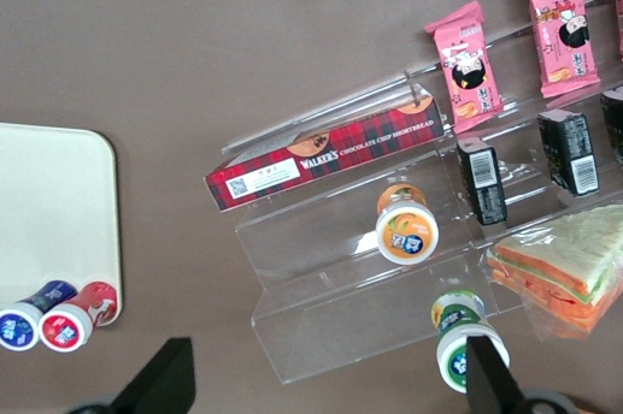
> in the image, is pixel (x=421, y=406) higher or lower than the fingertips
lower
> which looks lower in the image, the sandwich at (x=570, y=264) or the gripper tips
the gripper tips
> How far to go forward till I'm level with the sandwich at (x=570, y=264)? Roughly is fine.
roughly 18 cm
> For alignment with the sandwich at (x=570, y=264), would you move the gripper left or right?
right
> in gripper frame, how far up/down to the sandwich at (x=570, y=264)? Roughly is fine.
down by 3 cm
